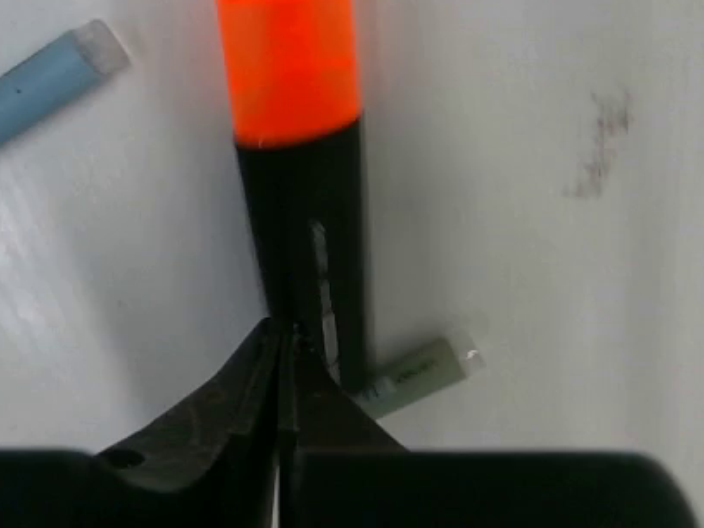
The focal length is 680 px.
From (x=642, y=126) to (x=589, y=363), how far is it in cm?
6.8

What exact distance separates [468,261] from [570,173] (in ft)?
0.105

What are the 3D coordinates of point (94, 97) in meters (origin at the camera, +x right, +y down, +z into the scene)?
(-0.054, -0.035, 0.136)

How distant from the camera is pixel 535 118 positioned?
15.6 centimetres

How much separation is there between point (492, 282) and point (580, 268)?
2.3 centimetres

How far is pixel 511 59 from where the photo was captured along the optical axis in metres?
0.148

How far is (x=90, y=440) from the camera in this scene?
0.179 metres

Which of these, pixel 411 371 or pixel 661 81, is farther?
pixel 411 371

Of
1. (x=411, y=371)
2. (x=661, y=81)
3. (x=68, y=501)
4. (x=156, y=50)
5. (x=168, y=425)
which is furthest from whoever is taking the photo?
(x=411, y=371)

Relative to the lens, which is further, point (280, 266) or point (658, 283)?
point (658, 283)

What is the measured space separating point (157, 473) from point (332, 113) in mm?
84

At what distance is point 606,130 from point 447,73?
0.042m

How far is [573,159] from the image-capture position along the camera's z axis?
6.41 inches

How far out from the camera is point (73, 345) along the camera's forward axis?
0.539ft

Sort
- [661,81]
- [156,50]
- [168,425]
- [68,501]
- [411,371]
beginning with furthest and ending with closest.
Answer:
[411,371] > [661,81] > [156,50] > [168,425] > [68,501]

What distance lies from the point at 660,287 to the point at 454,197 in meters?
0.066

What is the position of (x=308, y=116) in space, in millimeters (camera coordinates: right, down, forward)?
(-9, -29, 130)

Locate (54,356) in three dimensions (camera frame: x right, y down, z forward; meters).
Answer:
(-0.074, 0.023, 0.165)

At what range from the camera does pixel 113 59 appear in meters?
0.131

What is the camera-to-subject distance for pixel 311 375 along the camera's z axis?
0.108 meters

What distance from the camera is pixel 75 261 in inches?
6.05

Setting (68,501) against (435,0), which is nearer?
(68,501)

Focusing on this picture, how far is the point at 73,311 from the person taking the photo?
160 millimetres
